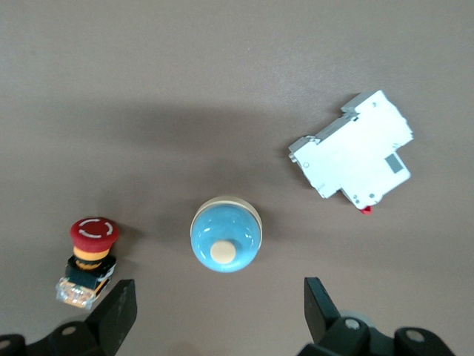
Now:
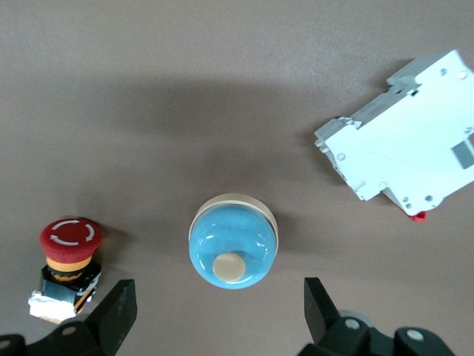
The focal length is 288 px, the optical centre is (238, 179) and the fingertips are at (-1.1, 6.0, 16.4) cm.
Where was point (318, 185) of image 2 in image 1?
[292, 188]
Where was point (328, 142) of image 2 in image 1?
[296, 154]
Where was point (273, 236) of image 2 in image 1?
[258, 229]
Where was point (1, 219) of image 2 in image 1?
[33, 220]
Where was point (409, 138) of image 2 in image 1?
[354, 151]
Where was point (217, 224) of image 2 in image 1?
[213, 219]
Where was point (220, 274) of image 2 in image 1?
[216, 259]
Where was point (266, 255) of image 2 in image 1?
[253, 243]
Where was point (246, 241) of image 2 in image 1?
[236, 232]
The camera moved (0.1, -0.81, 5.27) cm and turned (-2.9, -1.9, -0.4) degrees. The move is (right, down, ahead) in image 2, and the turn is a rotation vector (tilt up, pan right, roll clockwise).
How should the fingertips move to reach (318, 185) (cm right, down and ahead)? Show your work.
In image 1: (292, 188)
Lens distortion: small
Corrected for the turn = (292, 188) rotated by (2.9, 1.9, 0.4) degrees = (302, 174)
Shift in x = 302 - 318 = -16 px
Pixels from centre = 302 - 238 = 64 px
Depth = (focal length * move right - pixels from centre * move ahead) / shift = (288 * 0.1 - 64 * 5.27) / (-16) = (28.8 - 337.28) / (-16) = -308.48 / (-16) = 19.3 cm
Right of the camera = (x - centre x) * depth / focal length = (318 - 238) * 19.3 / 288 = 5.4 cm
Down from the camera = (y - centre y) * depth / focal length = (185 - 179) * 19.3 / 288 = 0.4 cm
Offset = (right, down, depth) - fingertips = (5.4, 0.4, 19.3) - (-1.1, 6.0, 16.4) = (6.5, -5.6, 2.9) cm
If I closed now, would that point be between the fingertips? no
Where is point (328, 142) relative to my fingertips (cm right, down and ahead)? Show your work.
In image 1: (296, 154)
Lens distortion: small
Corrected for the turn = (296, 154) rotated by (2.9, 1.9, 0.4) degrees = (307, 139)
Shift in x = 307 - 328 = -21 px
Pixels from centre = 307 - 238 = 69 px
Depth = (focal length * move right - pixels from centre * move ahead) / shift = (288 * 0.1 - 69 * 5.27) / (-21) = (28.8 - 363.63) / (-21) = -334.83 / (-21) = 15.9 cm
Right of the camera = (x - centre x) * depth / focal length = (328 - 238) * 15.9 / 288 = 5.0 cm
Down from the camera = (y - centre y) * depth / focal length = (142 - 179) * 15.9 / 288 = -2.0 cm
Offset = (right, down, depth) - fingertips = (5.0, -2.0, 15.9) - (-1.1, 6.0, 16.4) = (6.1, -8.0, -0.5) cm
If I closed now, would that point be between the fingertips? no
